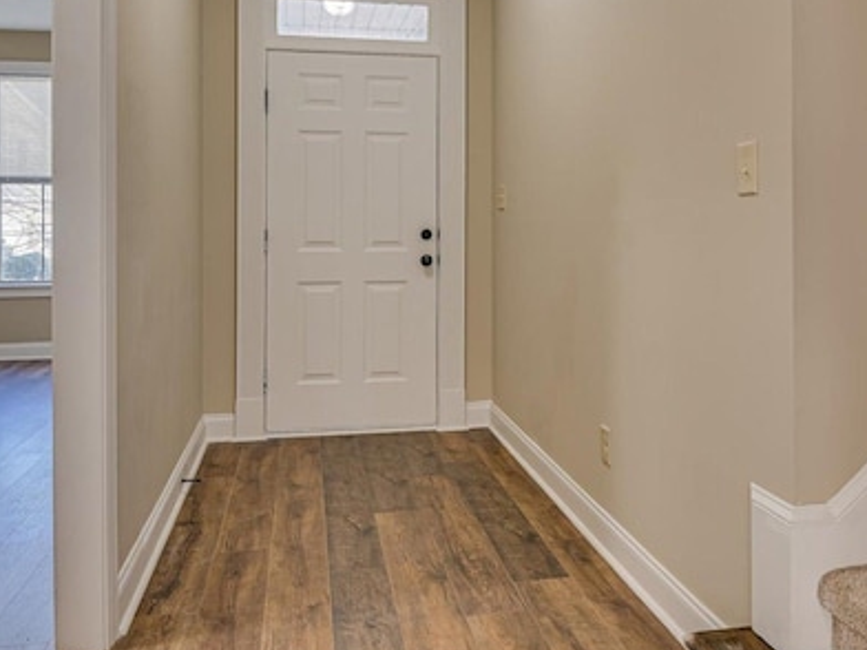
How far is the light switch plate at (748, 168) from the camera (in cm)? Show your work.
Opposite edges: (747, 141), (747, 196)
Physical size ≈ 12.5 cm
Size in the image = 196 - 141 = 55 px
Focal length ≈ 880 px
Depth = focal length · physical size / size in the image = 880 · 12.5 / 55 = 200.0 cm
